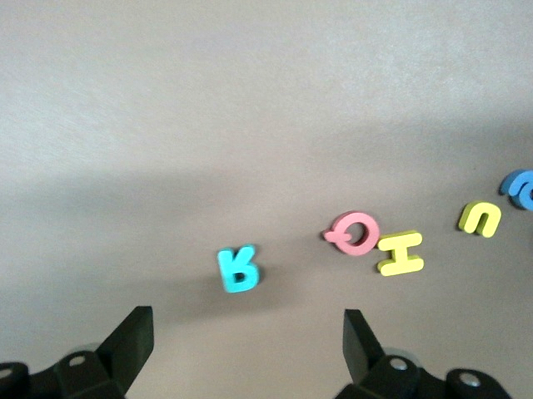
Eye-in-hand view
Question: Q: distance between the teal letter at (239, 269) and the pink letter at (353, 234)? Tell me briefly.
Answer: Somewhere around 88 mm.

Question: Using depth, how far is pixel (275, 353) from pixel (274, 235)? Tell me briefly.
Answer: The distance is about 100 mm.

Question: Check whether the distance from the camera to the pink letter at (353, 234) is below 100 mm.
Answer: No.

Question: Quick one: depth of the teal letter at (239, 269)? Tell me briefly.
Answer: Depth: 235 mm.

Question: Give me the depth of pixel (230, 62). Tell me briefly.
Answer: Somewhere near 211 mm.

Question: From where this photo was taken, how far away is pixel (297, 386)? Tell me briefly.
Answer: Maybe 268 mm.

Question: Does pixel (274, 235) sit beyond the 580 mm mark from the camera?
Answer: No.

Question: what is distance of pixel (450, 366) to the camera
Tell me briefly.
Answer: The camera is 265 mm from pixel (450, 366).

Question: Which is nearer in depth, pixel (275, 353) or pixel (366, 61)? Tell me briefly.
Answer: Pixel (366, 61) is closer to the camera.

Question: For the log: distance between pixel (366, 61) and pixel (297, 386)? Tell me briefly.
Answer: It comes to 258 mm.

